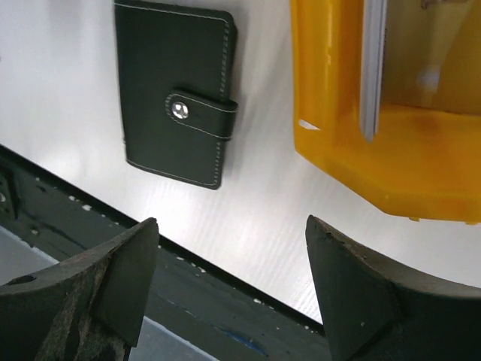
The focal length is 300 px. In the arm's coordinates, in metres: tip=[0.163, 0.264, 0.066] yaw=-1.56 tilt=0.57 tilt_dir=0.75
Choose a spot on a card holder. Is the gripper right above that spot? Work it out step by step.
Card holder: at (176, 49)
Going straight down, the gripper lands at: (267, 179)
Gap right in the image ≈ -0.049 m
Gap up in the image ≈ 0.079 m
Image right, in the arm's axes = (cos(yaw), sin(yaw)) = (cos(-1.56), sin(-1.56)) = (0.011, -1.000)
Image up, in the arm's axes = (-sin(yaw), cos(yaw)) = (1.000, 0.011)
Move = gap right × image right + gap up × image up = -0.049 × (0.011, -1.000) + 0.079 × (1.000, 0.011) = (0.078, 0.050) m
Goal = tip + move = (0.163, 0.264) + (0.078, 0.050) = (0.241, 0.314) m
Distance to move = √(0.078² + 0.050²) = 0.093 m
Lined up (within 0.02 m)? 0.093 ≥ 0.02, so no
